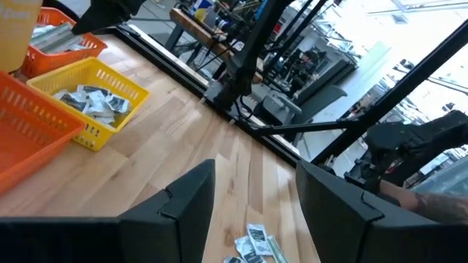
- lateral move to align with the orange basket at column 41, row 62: 28.7 centimetres left
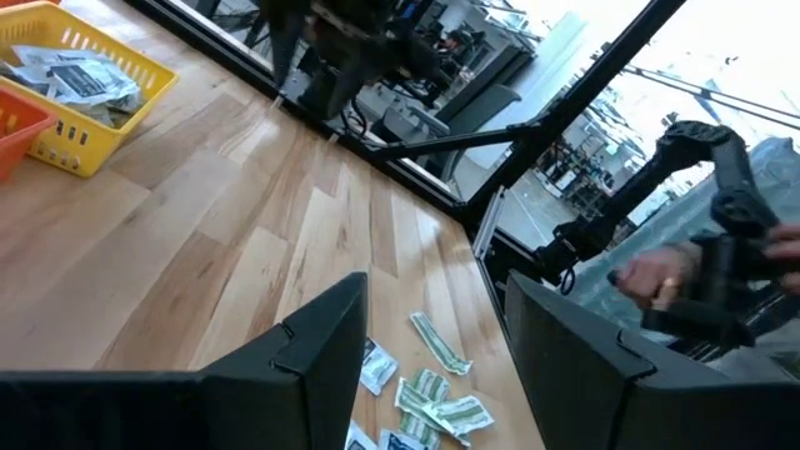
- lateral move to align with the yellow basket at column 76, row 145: 24.4 centimetres left
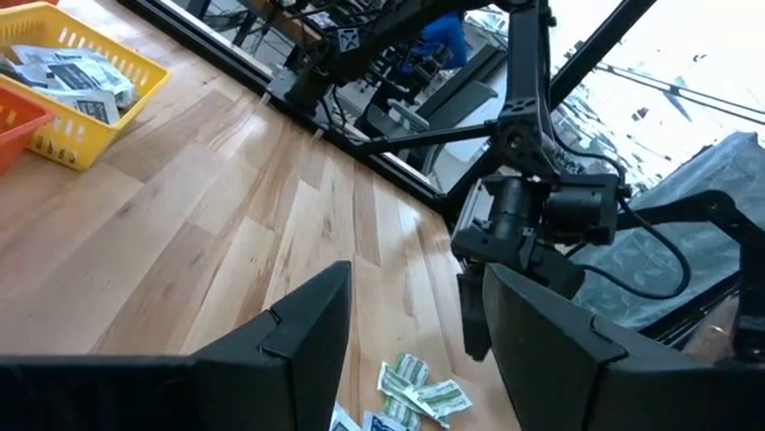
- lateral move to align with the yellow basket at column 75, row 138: 24.3 centimetres left
